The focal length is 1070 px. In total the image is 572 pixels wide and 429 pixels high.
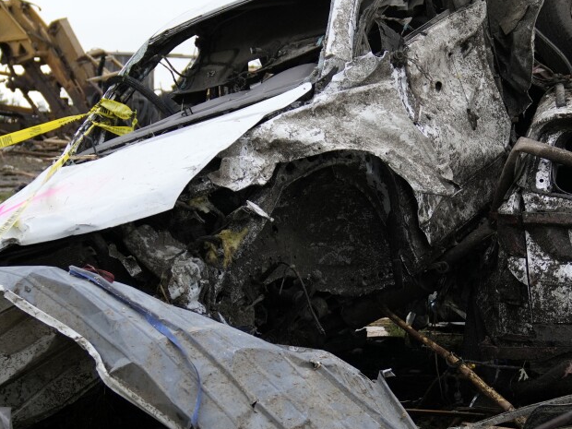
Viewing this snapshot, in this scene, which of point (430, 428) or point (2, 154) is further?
point (2, 154)

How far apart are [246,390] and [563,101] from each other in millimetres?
2336

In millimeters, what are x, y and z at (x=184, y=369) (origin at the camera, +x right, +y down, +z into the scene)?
(-304, 467, 3282)

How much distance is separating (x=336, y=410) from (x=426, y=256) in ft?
4.59

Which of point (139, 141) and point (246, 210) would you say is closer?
point (246, 210)

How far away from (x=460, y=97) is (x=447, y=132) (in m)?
0.31

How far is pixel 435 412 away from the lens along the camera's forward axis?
4852 millimetres

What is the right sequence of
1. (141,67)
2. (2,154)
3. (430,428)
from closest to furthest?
(430,428) → (141,67) → (2,154)

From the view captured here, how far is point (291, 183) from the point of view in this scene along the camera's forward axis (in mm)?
4115

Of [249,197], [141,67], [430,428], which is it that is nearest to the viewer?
[249,197]

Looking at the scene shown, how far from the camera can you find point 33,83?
65.4ft

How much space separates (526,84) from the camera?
5727mm

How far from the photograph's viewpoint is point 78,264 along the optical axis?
3.96m

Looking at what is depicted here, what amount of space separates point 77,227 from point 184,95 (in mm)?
2239

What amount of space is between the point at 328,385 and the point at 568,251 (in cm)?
139

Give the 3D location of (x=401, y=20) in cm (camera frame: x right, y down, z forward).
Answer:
(58, -97, 530)

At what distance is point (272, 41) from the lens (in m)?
5.76

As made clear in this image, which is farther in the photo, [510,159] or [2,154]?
[2,154]

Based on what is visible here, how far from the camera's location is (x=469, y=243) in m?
4.82

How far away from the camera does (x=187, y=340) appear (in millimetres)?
3352

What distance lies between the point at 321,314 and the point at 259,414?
132cm

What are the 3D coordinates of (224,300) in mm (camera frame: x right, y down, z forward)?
(-225, 319, 4040)

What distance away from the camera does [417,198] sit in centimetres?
445
